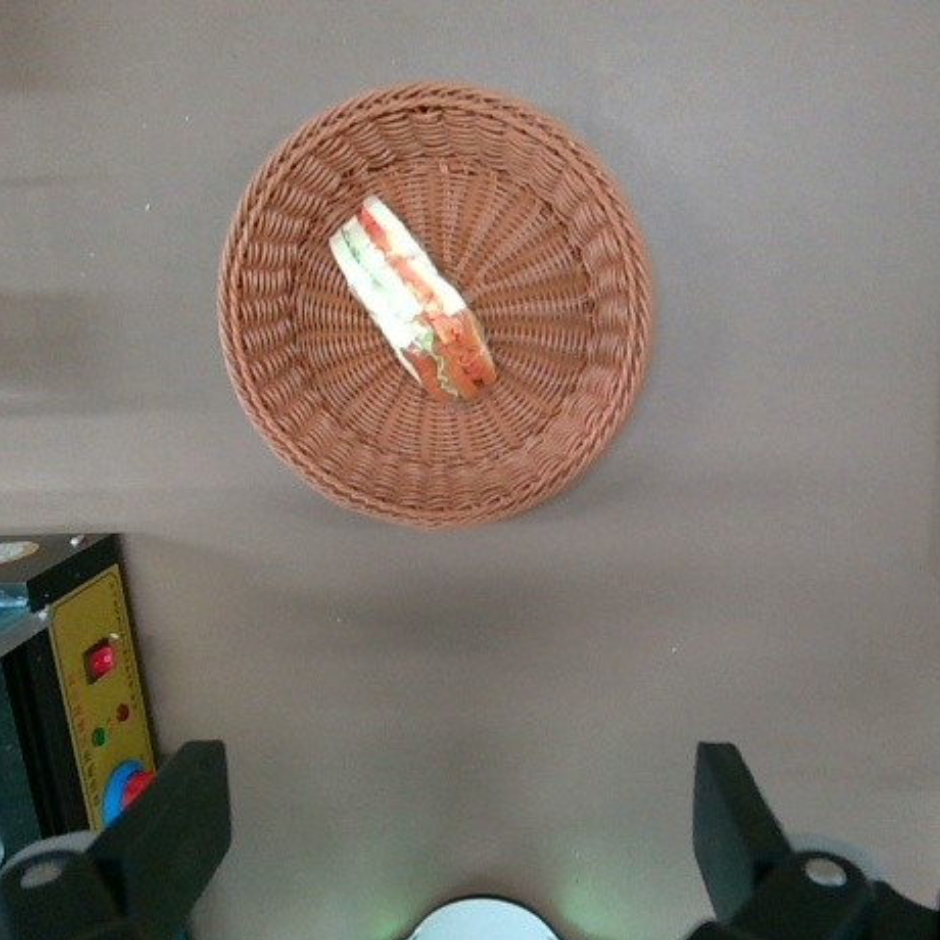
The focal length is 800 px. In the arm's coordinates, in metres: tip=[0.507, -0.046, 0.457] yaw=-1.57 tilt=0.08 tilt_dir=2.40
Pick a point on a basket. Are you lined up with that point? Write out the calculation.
Basket: at (542, 409)
Where the gripper would land: (537, 442)
Error right in the picture ≈ 0.003 m
Error up in the picture ≈ 0.023 m
Picture right, in the arm's axes = (cos(yaw), sin(yaw)) = (cos(-1.57), sin(-1.57)) = (0.001, -1.000)
Picture up, in the arm's axes = (-sin(yaw), cos(yaw)) = (1.000, 0.001)
Move = error right × picture right + error up × picture up = 0.003 × (0.001, -1.000) + 0.023 × (1.000, 0.001) = (0.023, -0.003) m
Target = tip + move = (0.507, -0.046) + (0.023, -0.003) = (0.530, -0.049) m
Length of the move = √(0.023² + (-0.003)²) = 0.023 m
Lined up (within 0.02 m)? 0.023 ≥ 0.02, so no
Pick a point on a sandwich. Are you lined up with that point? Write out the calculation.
Sandwich: at (411, 299)
Where the gripper would land: (537, 442)
Error right in the picture ≈ -0.072 m
Error up in the picture ≈ 0.101 m
Picture right, in the arm's axes = (cos(yaw), sin(yaw)) = (cos(-1.57), sin(-1.57)) = (0.001, -1.000)
Picture up, in the arm's axes = (-sin(yaw), cos(yaw)) = (1.000, 0.001)
Move = error right × picture right + error up × picture up = -0.072 × (0.001, -1.000) + 0.101 × (1.000, 0.001) = (0.101, 0.072) m
Target = tip + move = (0.507, -0.046) + (0.101, 0.072) = (0.608, 0.026) m
Length of the move = √(0.101² + 0.072²) = 0.124 m
Lined up (within 0.02 m)? 0.124 ≥ 0.02, so no
